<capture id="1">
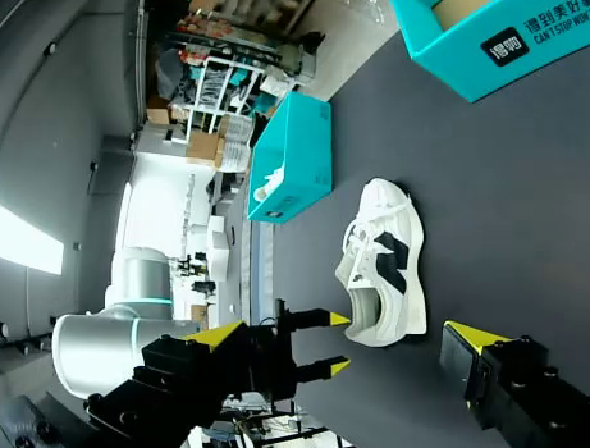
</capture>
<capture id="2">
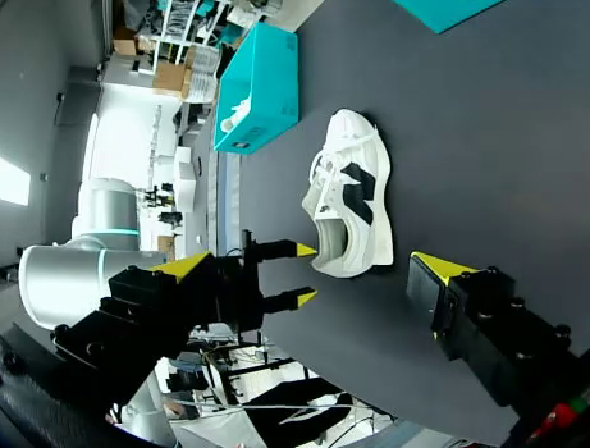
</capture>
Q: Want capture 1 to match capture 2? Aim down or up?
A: down
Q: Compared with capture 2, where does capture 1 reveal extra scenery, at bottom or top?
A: top
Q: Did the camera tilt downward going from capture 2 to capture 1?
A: no
